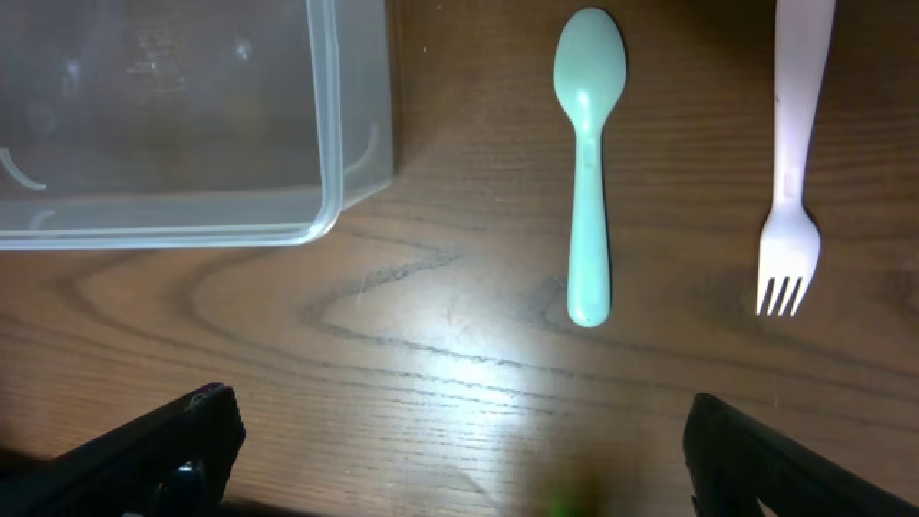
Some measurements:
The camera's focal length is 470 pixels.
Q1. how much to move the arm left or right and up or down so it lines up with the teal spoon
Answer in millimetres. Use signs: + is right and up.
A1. [63, 69]

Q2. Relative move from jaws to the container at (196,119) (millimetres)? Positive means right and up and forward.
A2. [-157, 31, 213]

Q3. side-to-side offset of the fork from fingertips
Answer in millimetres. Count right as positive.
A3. 159

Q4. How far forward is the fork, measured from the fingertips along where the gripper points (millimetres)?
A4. 133

